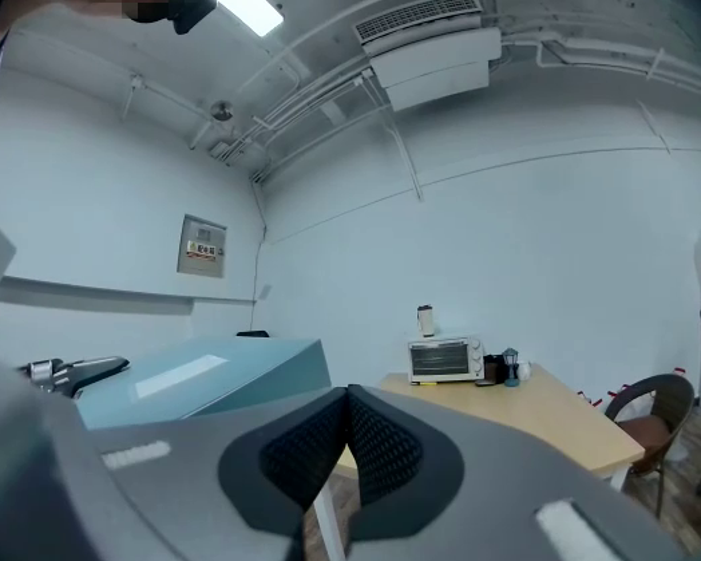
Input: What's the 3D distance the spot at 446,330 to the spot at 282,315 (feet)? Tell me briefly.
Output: Best guess: 5.2 ft.
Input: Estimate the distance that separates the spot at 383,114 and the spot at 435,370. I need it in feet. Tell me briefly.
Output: About 7.5 ft, straight-line.
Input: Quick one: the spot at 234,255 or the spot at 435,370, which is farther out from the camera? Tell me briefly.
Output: The spot at 234,255 lies farther out.
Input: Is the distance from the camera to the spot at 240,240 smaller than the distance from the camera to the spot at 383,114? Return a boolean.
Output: False
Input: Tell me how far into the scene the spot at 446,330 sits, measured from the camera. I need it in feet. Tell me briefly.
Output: I'd say 4.3 ft.
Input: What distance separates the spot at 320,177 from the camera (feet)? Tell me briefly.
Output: 6.8 ft.
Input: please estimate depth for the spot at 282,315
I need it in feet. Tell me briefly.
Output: It's about 6.7 ft away.
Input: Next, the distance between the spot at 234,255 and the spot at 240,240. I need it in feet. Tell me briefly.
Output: Roughly 0.6 ft in a straight line.
